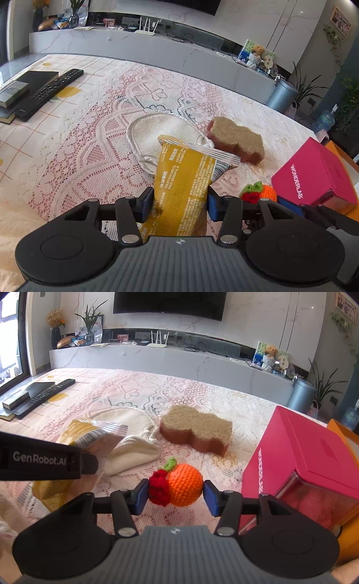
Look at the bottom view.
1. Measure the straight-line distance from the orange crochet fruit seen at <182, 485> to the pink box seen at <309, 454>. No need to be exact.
11 centimetres
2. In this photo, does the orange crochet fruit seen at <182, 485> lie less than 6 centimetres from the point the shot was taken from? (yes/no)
No
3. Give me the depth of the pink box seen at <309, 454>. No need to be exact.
11 centimetres
